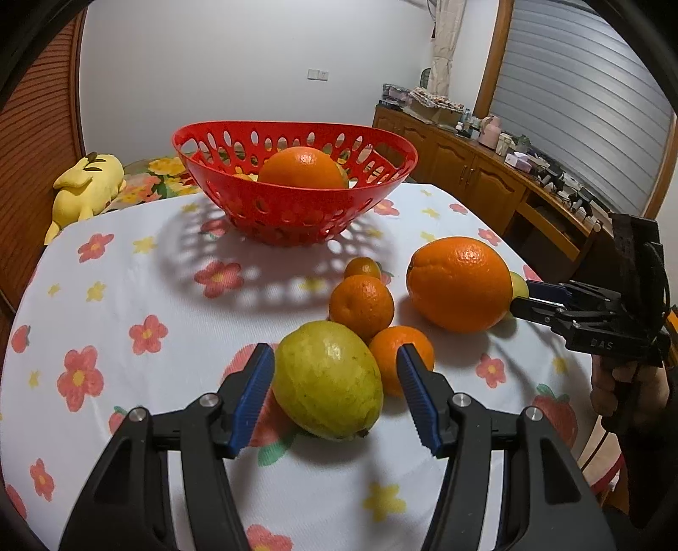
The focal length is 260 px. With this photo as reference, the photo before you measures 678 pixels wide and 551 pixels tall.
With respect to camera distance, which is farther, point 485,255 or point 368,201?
point 368,201

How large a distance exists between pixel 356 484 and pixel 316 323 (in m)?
0.098

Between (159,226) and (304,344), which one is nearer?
(304,344)

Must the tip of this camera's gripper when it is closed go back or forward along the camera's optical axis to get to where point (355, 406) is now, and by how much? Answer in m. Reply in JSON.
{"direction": "back", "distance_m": 0.022}

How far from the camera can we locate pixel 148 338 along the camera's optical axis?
152mm

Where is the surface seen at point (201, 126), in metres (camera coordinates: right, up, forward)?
(-0.152, 0.174, 0.226)

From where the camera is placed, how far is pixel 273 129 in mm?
303

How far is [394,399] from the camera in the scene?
0.159 metres

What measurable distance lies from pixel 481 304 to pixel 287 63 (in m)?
2.087

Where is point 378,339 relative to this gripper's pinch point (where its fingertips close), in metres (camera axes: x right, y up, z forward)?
(0.026, -0.001, 0.026)

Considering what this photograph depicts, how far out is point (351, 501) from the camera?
107mm

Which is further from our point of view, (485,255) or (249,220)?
(249,220)

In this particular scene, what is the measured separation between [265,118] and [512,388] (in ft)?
6.994

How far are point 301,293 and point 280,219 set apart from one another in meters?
0.062

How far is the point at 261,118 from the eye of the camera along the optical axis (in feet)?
5.444

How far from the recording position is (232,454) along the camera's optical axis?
60 mm

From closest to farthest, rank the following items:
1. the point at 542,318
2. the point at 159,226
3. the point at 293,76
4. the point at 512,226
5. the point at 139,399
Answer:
the point at 139,399, the point at 542,318, the point at 159,226, the point at 512,226, the point at 293,76

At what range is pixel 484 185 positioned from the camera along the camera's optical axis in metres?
1.238

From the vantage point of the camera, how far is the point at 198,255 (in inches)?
8.69

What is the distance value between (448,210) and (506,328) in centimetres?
23.1

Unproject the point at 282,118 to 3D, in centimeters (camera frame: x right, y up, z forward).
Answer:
(-42.5, 128.0, 172.5)

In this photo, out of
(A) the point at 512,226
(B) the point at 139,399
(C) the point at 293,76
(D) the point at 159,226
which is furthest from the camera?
(C) the point at 293,76

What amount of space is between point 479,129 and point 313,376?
198.7cm

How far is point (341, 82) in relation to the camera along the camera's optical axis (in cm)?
165.8

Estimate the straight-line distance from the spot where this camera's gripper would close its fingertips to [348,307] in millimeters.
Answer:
42

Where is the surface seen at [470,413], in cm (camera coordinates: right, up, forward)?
(4.0, -4.0, 6.4)

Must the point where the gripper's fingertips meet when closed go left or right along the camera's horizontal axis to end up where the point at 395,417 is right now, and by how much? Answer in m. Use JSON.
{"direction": "right", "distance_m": 0.038}
